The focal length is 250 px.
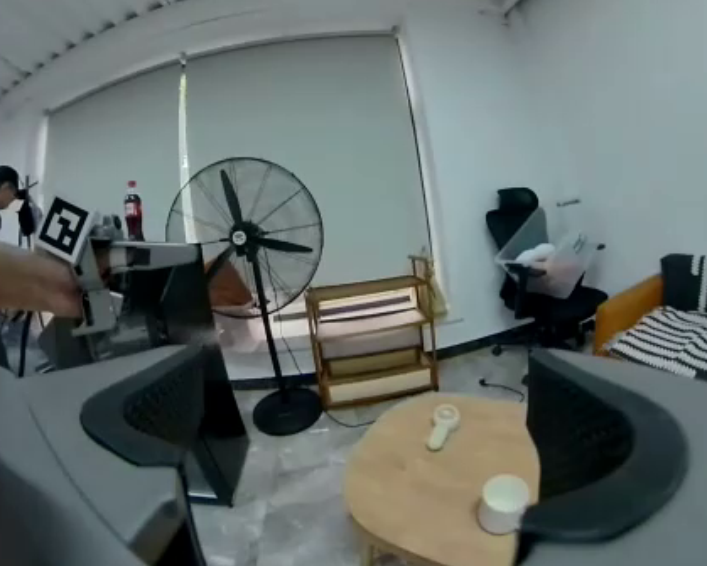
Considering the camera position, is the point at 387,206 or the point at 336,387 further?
the point at 387,206

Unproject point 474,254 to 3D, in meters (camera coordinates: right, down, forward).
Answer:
(0.825, -0.175, 1.623)

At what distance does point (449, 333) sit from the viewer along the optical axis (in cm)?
173.9

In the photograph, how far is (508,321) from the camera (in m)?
1.76

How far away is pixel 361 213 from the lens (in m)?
1.68

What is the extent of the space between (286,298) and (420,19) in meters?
2.17

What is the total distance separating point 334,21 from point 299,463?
277.0 cm

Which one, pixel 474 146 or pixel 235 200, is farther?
pixel 474 146

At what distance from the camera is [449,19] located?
1.24 meters

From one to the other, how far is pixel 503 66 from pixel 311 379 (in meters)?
2.75

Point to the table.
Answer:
(422, 487)

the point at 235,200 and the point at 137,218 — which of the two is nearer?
the point at 137,218

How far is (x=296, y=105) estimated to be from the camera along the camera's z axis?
1.49 meters

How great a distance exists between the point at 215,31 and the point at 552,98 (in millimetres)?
2627

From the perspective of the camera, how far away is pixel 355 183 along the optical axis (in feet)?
5.37

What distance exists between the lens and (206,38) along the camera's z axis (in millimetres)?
1196

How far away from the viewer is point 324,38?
1377 millimetres

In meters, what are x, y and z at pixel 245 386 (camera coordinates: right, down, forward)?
(-0.747, 0.741, 1.710)
